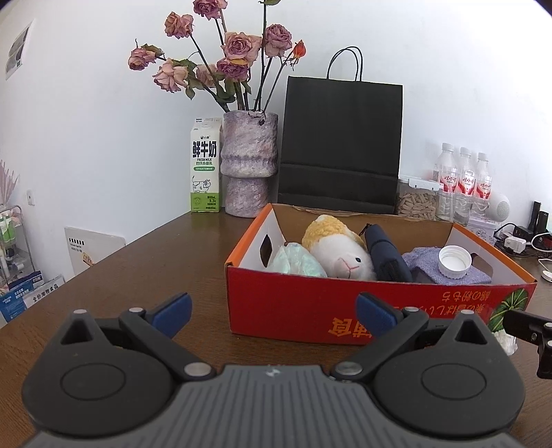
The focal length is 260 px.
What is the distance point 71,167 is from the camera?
0.792 m

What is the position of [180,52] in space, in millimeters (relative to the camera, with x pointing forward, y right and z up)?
(593, -277, 529)

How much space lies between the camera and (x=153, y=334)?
0.240 feet

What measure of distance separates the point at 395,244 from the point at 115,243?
0.915 m

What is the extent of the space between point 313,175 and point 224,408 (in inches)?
20.45

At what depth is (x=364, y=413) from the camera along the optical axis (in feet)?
0.136

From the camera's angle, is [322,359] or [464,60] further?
[464,60]

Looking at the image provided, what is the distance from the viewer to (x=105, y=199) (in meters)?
0.795

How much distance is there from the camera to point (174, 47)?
1.933 ft

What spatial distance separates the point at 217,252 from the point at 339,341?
0.247 metres

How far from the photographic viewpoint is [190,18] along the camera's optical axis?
1.289ft

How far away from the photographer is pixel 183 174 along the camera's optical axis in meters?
0.706

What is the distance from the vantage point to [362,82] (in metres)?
0.457

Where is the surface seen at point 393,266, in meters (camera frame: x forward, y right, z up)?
(0.204, 0.103, -0.030)

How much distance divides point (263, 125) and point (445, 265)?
441 millimetres

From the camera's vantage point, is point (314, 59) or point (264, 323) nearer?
point (264, 323)

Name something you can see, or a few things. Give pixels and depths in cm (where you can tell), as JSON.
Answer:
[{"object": "crumpled white tissue", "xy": [505, 339]}, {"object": "purple cloth", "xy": [455, 281]}, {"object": "navy pouch", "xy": [386, 255], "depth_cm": 22.4}, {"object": "black paper bag", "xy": [341, 145], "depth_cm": 50.2}, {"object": "milk carton", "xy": [205, 165], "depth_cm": 58.6}, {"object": "pale green packet", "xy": [296, 261], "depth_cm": 21.1}]

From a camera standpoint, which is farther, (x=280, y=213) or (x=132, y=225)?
(x=132, y=225)
